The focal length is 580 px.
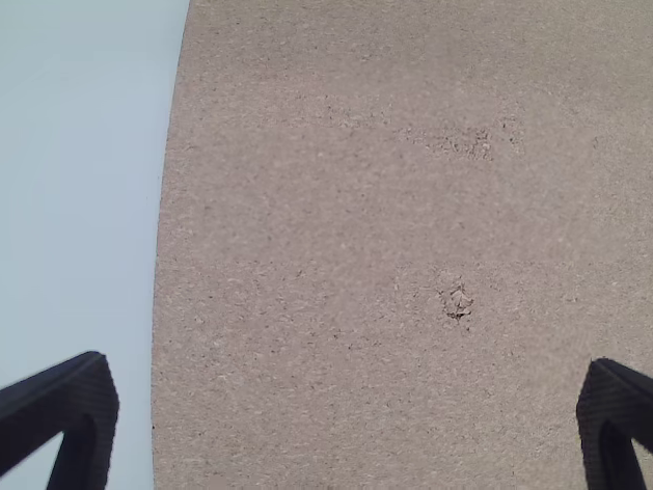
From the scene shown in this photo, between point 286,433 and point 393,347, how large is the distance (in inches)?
2.12

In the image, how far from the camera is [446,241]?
0.226 metres

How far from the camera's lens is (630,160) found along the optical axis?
9.29 inches

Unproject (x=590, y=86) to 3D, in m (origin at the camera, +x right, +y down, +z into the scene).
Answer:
(0.127, -0.078, 0.243)

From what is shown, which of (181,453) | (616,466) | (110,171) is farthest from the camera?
(110,171)

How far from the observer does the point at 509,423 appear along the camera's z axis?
0.213 m

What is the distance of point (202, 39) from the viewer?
24.2 centimetres

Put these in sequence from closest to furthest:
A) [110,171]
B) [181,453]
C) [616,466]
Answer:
[616,466] → [181,453] → [110,171]

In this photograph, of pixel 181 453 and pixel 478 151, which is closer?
pixel 181 453

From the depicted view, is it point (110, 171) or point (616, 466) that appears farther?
point (110, 171)

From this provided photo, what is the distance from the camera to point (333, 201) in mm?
228

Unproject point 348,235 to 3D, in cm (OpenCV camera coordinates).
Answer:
(0.9, -0.4, 22.5)

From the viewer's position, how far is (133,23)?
0.246 meters

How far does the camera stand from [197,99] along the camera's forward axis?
236 millimetres

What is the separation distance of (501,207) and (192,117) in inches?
5.36

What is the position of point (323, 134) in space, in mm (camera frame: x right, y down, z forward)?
(-1, -46, 234)

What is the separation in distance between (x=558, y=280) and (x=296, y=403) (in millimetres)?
118

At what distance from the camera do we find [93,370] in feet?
0.290

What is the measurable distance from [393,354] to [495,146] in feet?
0.321

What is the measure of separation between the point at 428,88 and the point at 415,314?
3.83 inches

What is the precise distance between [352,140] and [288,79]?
0.131ft

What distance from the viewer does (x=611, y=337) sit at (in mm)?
220

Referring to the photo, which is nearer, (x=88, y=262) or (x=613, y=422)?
(x=613, y=422)
